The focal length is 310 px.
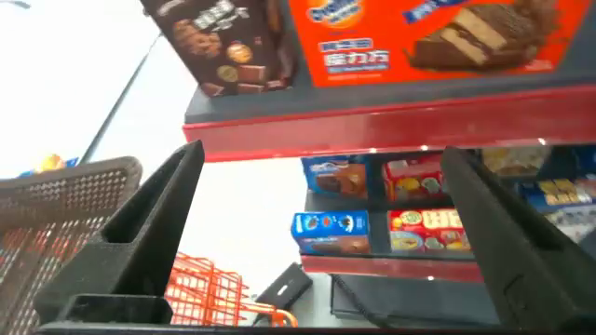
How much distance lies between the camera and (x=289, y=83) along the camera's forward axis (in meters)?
0.287

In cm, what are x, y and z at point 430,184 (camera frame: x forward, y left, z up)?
(59.8, -25.6, -2.5)

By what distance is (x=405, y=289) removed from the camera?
0.961 m

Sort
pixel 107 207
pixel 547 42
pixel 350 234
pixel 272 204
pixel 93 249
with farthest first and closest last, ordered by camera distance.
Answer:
pixel 272 204 > pixel 350 234 > pixel 107 207 > pixel 547 42 > pixel 93 249

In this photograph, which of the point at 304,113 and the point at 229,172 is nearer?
the point at 304,113

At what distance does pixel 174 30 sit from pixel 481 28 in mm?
230

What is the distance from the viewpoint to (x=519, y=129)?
0.233 m

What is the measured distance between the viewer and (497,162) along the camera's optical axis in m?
0.578

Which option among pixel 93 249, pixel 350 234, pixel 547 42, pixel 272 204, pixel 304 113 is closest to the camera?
pixel 93 249

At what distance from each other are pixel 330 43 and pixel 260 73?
7.2 cm

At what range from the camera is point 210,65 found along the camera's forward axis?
277mm

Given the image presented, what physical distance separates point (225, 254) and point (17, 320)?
91.8 cm

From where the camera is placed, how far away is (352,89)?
0.874ft

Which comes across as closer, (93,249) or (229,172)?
(93,249)

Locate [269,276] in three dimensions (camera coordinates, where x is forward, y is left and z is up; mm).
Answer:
(1192, 116, -410)

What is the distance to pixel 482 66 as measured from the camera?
22.7 centimetres

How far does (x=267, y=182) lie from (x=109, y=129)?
1246 mm

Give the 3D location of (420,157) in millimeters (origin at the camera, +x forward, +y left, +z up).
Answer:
(596, -235, 27)

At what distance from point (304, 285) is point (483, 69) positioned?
1.001 meters

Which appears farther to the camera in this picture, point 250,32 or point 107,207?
point 107,207

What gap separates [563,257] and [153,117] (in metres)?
2.134

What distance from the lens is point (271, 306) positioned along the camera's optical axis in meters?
1.020

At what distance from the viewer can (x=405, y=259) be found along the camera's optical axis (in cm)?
58.3
